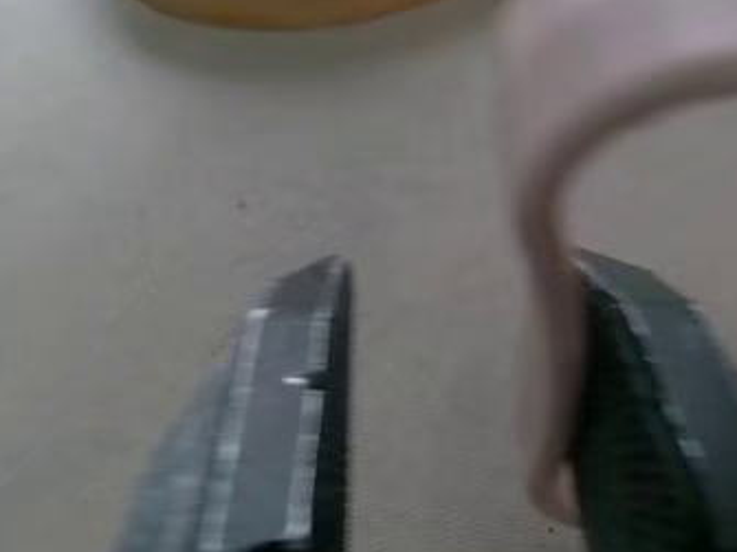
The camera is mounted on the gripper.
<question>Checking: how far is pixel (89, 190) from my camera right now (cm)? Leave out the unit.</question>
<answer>16.7</answer>
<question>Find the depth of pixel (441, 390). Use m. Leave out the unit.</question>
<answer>0.131</answer>
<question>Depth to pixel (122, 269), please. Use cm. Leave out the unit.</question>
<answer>15.4</answer>
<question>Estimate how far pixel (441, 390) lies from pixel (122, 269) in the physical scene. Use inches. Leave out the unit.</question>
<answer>2.4</answer>
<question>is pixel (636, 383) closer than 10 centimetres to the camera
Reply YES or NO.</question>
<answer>YES.</answer>
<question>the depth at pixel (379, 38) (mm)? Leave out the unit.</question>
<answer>186</answer>
